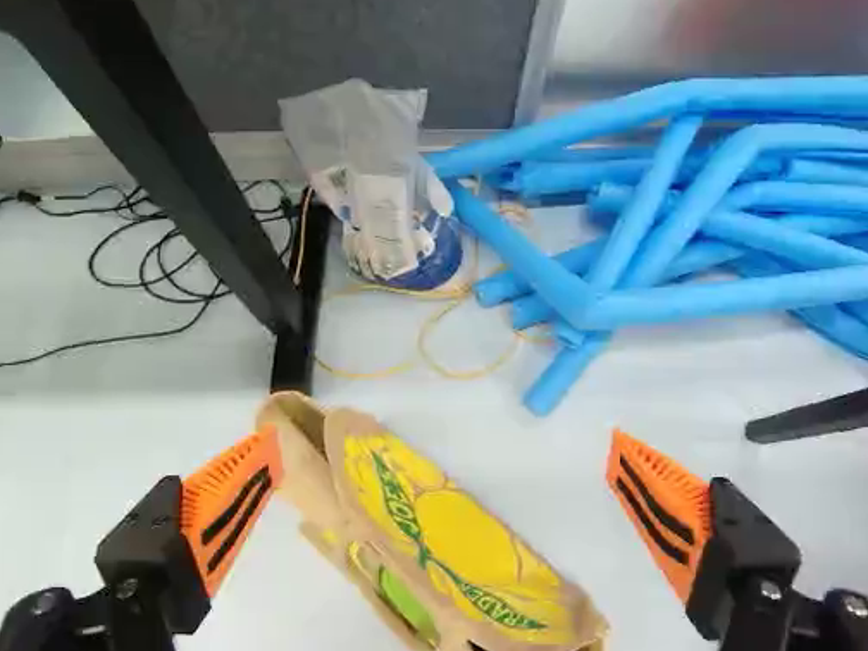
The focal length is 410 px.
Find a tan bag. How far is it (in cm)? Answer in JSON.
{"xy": [514, 636], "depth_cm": 41.5}
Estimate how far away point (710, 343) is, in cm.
85.6
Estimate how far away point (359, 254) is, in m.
0.78
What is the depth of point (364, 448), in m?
0.56
